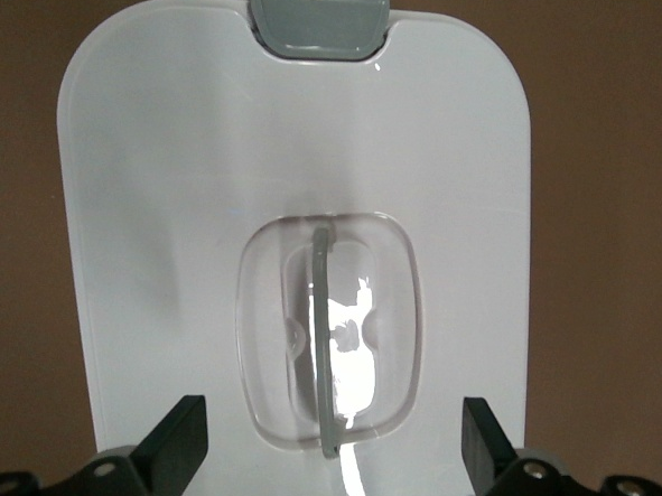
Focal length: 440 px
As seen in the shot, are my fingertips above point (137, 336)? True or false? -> False.
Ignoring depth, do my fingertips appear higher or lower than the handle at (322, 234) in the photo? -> The fingertips are lower in the photo.
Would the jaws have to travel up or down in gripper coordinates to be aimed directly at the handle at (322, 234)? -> The gripper should go up.
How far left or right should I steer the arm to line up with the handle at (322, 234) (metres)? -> Should be 0.010m to the left.
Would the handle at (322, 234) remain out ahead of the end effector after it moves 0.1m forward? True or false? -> false
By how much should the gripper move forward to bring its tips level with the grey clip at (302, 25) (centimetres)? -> Still 4.9cm.
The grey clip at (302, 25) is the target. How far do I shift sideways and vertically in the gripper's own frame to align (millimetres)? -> Move 17mm to the left and 165mm up.
